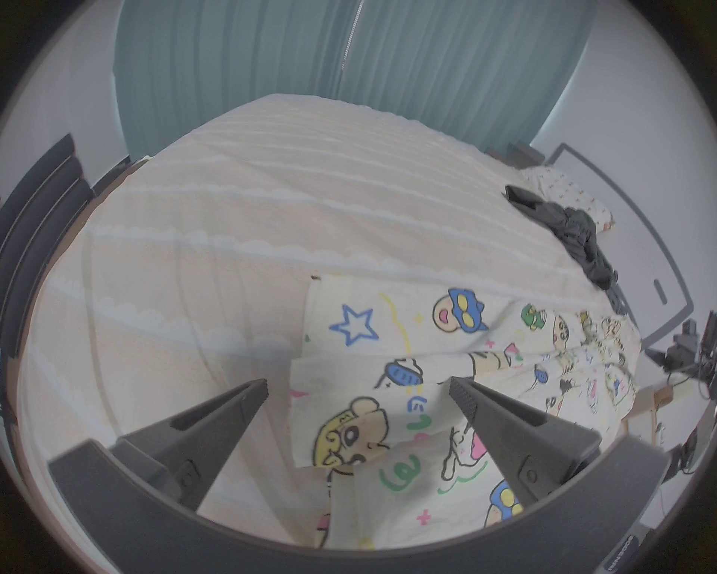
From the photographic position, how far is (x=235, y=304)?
0.367ft

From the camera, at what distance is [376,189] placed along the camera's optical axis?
237 millimetres

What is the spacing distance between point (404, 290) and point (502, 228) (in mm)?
296

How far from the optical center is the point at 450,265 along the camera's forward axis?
185 mm

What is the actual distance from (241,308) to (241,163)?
0.730ft

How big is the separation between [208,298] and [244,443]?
3.54 inches

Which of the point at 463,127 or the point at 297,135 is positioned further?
the point at 463,127

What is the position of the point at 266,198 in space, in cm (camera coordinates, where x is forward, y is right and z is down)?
(17.7, -9.2, -9.0)

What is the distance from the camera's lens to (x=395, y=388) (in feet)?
0.29

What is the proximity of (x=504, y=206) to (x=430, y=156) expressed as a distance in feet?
0.73

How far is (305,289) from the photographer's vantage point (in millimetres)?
131

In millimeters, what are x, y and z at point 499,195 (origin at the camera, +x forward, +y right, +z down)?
(414, 377, -243)

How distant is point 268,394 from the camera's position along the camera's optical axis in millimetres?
87

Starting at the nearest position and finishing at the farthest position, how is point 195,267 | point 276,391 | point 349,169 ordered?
1. point 276,391
2. point 195,267
3. point 349,169

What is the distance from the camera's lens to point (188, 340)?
3.55 inches

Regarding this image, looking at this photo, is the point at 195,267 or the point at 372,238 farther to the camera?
the point at 372,238

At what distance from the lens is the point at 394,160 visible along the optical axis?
0.32m

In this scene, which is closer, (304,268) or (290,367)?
(290,367)

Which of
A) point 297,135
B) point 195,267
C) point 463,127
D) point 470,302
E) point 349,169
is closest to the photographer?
point 195,267

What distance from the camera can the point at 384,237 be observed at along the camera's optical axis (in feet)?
0.60

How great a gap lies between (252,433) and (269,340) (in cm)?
5.1

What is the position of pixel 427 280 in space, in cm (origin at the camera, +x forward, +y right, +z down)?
(16.4, 6.2, -0.6)

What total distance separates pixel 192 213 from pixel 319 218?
12.7cm
